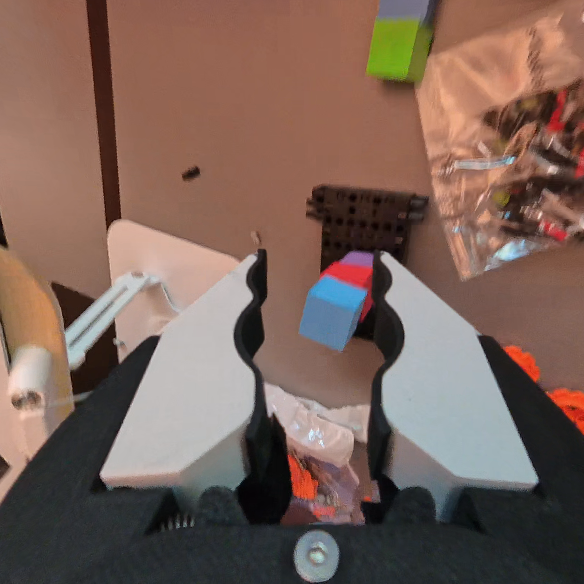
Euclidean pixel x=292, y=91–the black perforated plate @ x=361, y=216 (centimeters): 9.8
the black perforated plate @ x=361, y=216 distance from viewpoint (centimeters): 24.1
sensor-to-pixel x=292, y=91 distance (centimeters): 25.4
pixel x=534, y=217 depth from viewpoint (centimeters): 20.9
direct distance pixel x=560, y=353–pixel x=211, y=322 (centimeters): 24.8
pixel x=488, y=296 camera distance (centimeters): 24.6
